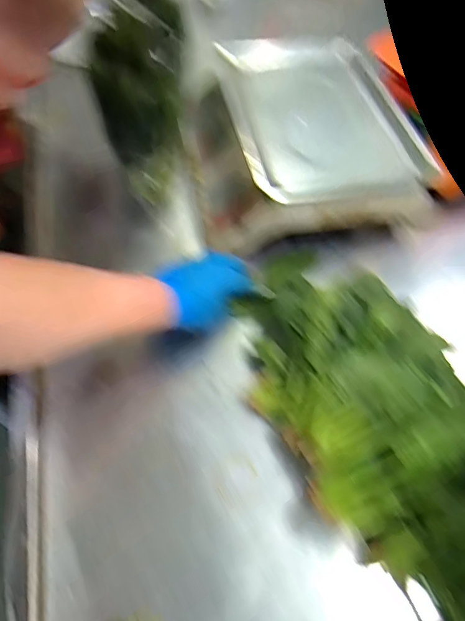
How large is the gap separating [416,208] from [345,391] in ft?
1.017

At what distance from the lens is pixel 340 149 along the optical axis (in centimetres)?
58.2

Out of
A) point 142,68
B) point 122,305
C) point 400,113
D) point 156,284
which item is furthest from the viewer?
point 400,113

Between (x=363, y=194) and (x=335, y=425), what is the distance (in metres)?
0.287

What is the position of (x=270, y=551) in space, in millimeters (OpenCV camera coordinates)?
(38, 241, 427)

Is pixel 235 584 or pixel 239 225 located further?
pixel 239 225

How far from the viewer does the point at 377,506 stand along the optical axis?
382 mm

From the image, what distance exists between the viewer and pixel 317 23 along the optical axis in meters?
1.229

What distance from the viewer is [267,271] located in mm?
602

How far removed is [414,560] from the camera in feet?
1.287

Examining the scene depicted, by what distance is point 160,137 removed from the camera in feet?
1.883

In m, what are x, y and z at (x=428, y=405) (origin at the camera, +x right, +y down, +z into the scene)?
(0.175, 0.084, 0.379)

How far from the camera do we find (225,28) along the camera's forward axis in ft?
3.172

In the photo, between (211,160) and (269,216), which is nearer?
(269,216)

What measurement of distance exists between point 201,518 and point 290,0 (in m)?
1.277

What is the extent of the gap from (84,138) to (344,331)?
554mm

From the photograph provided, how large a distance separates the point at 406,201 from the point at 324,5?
3.081 ft

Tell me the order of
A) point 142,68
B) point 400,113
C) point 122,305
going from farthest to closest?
point 400,113 > point 142,68 > point 122,305

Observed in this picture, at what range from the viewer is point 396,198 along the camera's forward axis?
0.557 meters

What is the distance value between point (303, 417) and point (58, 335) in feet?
0.840

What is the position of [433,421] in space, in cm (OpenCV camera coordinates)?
(17.7, 9.8, 37.4)

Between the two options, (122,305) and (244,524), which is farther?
(244,524)

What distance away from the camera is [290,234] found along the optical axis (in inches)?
22.71
